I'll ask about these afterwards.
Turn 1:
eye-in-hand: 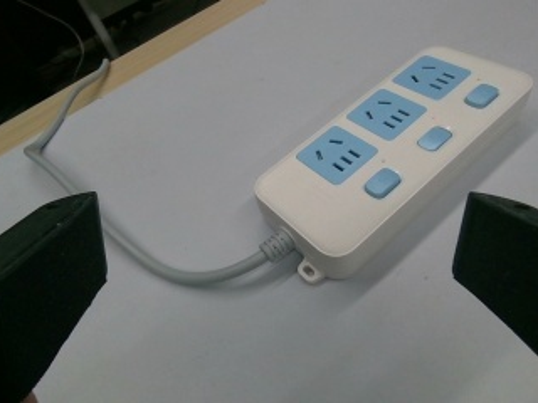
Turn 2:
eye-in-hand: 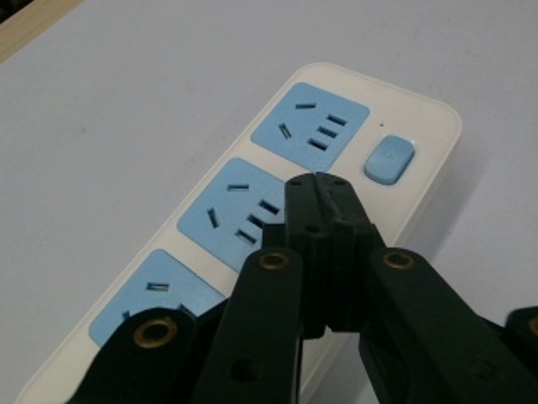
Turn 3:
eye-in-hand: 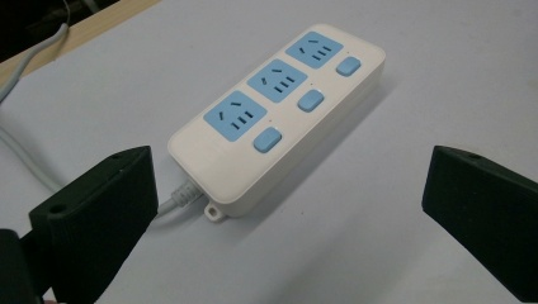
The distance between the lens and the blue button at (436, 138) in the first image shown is 203 millimeters.
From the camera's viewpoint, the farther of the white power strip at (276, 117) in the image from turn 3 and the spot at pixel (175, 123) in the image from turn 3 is the spot at pixel (175, 123) in the image from turn 3.
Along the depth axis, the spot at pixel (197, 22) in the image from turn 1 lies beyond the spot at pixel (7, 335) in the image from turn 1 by 379 millimeters.
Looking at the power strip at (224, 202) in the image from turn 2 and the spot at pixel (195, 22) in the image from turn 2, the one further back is the spot at pixel (195, 22) in the image from turn 2.
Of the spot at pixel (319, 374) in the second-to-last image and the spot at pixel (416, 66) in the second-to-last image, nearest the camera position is the spot at pixel (319, 374) in the second-to-last image.
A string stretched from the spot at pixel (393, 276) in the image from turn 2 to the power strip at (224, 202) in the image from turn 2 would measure 73 millimeters.
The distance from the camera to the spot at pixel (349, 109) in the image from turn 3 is 206 millimeters.
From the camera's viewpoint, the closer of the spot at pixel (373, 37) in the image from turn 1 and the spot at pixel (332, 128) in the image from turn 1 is the spot at pixel (332, 128) in the image from turn 1.
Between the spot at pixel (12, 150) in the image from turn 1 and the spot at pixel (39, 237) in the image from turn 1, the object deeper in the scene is the spot at pixel (12, 150) in the image from turn 1.
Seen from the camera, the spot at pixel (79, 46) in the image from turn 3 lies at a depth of 314 millimeters.
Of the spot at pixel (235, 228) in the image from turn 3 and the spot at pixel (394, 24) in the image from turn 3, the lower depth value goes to the spot at pixel (235, 228) in the image from turn 3.
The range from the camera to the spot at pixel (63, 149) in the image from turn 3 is 236 millimeters.
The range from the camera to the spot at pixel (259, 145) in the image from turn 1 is 268 millimeters.
